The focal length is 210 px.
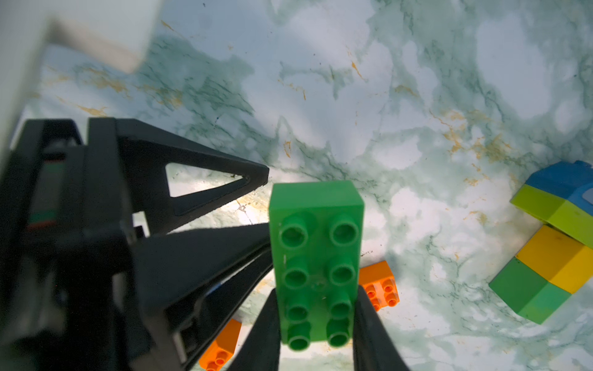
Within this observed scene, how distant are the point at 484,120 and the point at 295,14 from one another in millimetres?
158

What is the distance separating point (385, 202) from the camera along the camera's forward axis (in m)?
0.180

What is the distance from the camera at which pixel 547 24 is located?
142 mm

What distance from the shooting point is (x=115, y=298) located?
65 mm

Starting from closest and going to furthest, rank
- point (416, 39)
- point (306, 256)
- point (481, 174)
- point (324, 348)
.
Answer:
point (306, 256) → point (416, 39) → point (481, 174) → point (324, 348)

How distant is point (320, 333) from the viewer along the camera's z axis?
8.7cm

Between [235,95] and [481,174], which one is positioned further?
[481,174]

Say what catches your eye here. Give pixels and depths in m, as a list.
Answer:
- green oblong lego brick (315, 257): 0.074 m

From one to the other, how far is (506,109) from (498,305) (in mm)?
202

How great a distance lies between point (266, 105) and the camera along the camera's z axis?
15.0 cm

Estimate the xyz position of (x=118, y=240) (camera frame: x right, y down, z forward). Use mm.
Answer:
(-56, 16, 61)

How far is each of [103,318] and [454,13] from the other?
8.84 inches

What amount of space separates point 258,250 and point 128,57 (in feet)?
0.493

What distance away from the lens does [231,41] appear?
0.446 ft

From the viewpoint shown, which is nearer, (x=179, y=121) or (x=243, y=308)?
(x=179, y=121)

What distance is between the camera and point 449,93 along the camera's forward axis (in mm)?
154

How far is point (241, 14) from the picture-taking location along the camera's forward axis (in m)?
0.132

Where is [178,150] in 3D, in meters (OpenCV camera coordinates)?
(-0.067, -0.015, 0.106)
